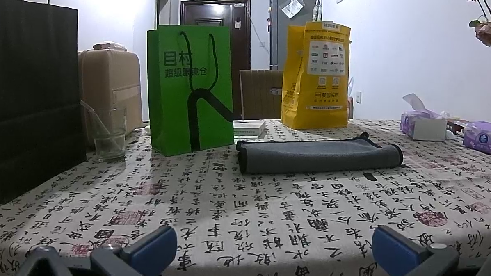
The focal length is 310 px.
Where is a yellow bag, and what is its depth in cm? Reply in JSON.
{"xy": [314, 93], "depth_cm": 84.1}
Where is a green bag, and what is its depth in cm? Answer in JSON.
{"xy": [189, 60], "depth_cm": 59.5}
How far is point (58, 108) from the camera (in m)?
0.467
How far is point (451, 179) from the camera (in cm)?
47.1
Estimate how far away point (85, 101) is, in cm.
57.9
